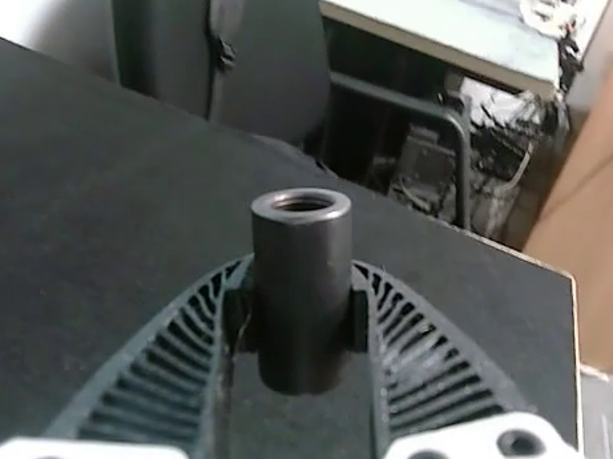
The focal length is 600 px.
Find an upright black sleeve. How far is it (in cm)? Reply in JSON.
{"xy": [301, 277], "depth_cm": 11.1}
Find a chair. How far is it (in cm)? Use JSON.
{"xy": [218, 11], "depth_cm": 58.6}
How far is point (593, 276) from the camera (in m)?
1.19
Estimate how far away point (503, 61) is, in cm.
85.3
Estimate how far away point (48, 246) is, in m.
0.30
